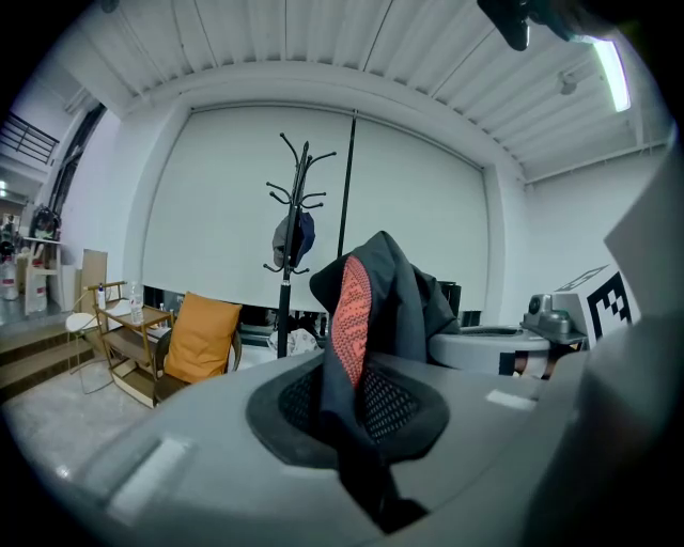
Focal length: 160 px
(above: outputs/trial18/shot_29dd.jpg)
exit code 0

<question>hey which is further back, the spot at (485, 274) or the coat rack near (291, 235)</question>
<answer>The spot at (485, 274)</answer>
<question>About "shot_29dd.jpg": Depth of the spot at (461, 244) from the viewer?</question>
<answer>1.40 metres</answer>
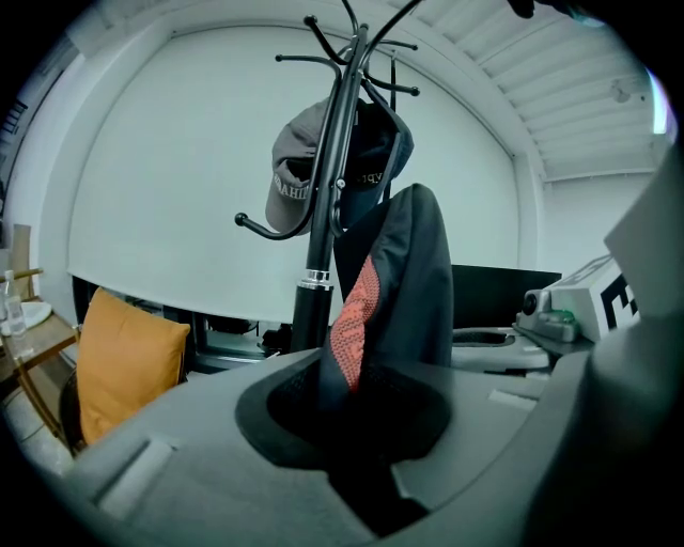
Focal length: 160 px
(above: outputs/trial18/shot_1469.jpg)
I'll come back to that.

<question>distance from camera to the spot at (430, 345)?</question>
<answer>0.09 metres</answer>
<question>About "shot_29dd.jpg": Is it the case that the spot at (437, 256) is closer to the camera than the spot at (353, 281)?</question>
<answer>No</answer>
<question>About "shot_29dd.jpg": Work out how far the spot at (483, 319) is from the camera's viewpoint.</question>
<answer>1.47 metres</answer>
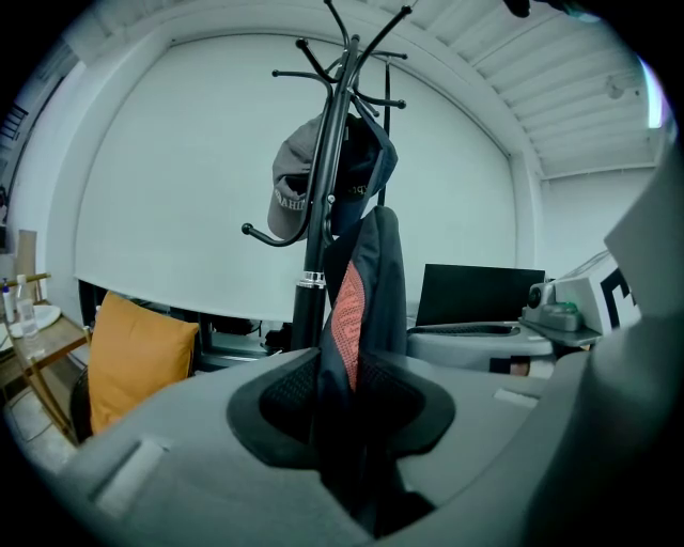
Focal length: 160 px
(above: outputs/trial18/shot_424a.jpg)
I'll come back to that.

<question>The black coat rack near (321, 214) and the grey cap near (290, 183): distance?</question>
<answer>0.10 metres</answer>
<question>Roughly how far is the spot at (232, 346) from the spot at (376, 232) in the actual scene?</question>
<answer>1.06 metres</answer>
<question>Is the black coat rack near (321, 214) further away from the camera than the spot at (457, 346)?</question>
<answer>Yes</answer>
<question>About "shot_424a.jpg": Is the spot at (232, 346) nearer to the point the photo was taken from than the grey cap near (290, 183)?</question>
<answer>No</answer>
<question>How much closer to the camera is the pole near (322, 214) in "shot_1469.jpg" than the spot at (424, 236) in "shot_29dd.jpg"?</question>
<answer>1.12 metres</answer>
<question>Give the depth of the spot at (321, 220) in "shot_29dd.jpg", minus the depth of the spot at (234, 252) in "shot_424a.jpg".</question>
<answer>0.62 metres</answer>
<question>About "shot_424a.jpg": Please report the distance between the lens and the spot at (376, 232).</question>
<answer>0.13 metres</answer>
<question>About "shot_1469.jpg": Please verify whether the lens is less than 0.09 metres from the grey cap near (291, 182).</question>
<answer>No</answer>
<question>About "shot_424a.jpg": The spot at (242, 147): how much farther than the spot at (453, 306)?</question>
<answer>0.07 metres</answer>
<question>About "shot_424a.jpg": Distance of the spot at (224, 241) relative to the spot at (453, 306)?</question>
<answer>0.80 metres</answer>
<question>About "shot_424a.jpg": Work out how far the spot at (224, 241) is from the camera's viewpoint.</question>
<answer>0.51 metres</answer>
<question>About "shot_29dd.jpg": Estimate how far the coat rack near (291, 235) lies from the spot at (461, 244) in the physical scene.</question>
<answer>1.59 metres</answer>
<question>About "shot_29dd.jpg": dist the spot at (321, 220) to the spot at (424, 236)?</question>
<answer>0.89 metres</answer>
